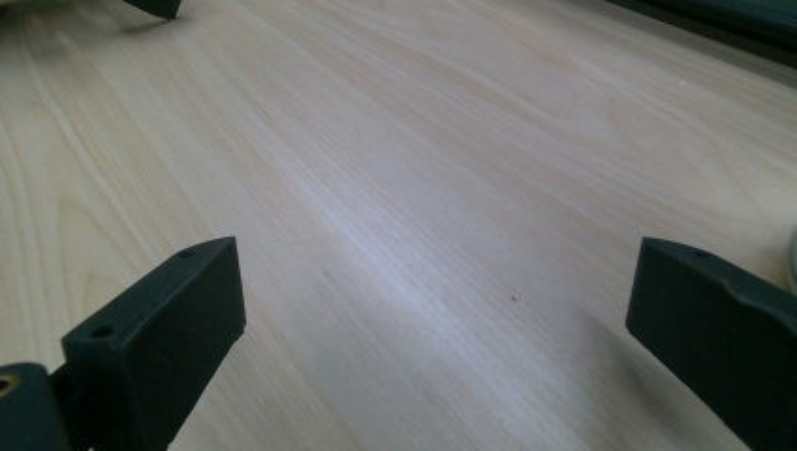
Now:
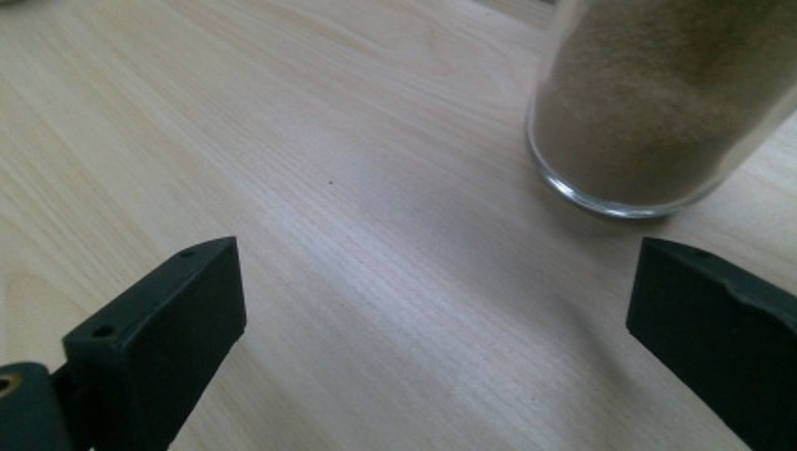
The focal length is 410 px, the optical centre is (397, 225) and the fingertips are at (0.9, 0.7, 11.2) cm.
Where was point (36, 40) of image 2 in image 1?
[159, 72]
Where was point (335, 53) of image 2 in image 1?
[490, 120]
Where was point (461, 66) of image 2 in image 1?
[657, 152]
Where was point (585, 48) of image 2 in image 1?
out of view
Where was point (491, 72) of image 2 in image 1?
[699, 164]
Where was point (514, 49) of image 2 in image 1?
[724, 135]
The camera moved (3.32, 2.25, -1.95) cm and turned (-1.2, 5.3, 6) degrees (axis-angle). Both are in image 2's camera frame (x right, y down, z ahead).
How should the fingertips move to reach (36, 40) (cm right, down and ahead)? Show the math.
In image 1: (159, 72)
Lens distortion: small
Corrected for the turn = (159, 72) rotated by (1.2, -5.3, -6) degrees = (86, 82)
Disparity in x = 86 − 36 = 50 px
Pixels from centre = 86 − 397 = -311 px
Depth = (focal length × move right − pixels from centre × move ahead) / disparity = (410 × 3.32 − (-311) × (-1.95)) / 50 = (1361.2 − 606.45) / 50 = 754.75 / 50 = 15.1 cm
Right of the camera = (x − centre x) × depth / focal length = (36 − 397) × 15.1 / 410 = -13.3 cm
Down from the camera = (y − centre y) × depth / focal length = (40 − 225) × 15.1 / 410 = -6.8 cm
From the fingertips = (right, down, depth) − fingertips = (-13.3, -6.8, 15.1) − (0.9, 0.7, 11.2) = (-14.2, -7.5, 3.9) cm
Is that point where the fingertips would close? no
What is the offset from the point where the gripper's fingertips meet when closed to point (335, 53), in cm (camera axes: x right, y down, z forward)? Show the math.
In image 1: (490, 120)
Lens distortion: small
Corrected for the turn = (490, 120) rotated by (1.2, -5.3, -6) degrees = (440, 105)
Disparity in x = 440 − 335 = 105 px
Pixels from centre = 440 − 397 = 43 px
Depth = (focal length × move right − pixels from centre × move ahead) / disparity = (410 × 3.32 − 43 × (-1.95)) / 105 = (1361.2 − (-83.85)) / 105 = 1445.05 / 105 = 13.8 cm
Right of the camera = (x − centre x) × depth / focal length = (335 − 397) × 13.8 / 410 = -2.1 cm
Down from the camera = (y − centre y) × depth / focal length = (53 − 225) × 13.8 / 410 = -5.8 cm
From the fingertips = (right, down, depth) − fingertips = (-2.1, -5.8, 13.8) − (0.9, 0.7, 11.2) = (-3.0, -6.5, 2.6) cm
Is that point where the fingertips would close? no
